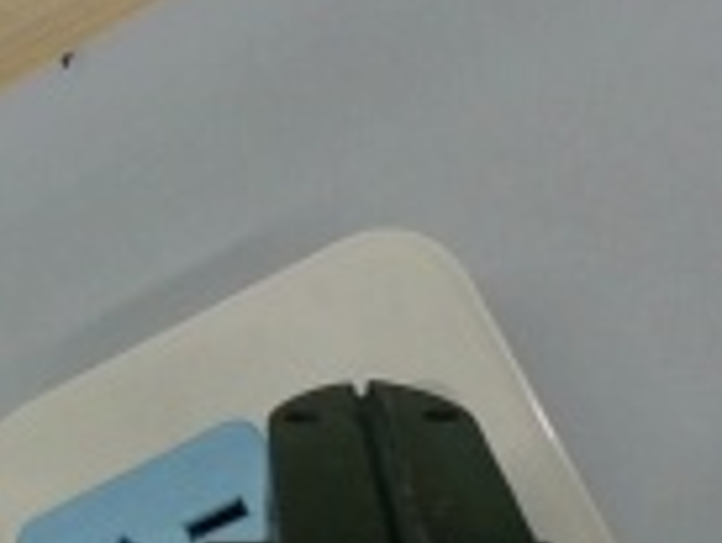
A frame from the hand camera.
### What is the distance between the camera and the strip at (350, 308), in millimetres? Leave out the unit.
146

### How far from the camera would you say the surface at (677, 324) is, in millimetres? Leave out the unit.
168

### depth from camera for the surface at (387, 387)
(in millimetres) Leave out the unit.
134

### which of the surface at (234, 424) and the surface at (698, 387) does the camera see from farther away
surface at (698, 387)

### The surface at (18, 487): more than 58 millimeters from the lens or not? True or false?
True.

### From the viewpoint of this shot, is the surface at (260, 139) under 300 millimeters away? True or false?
True.

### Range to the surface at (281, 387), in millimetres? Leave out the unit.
143

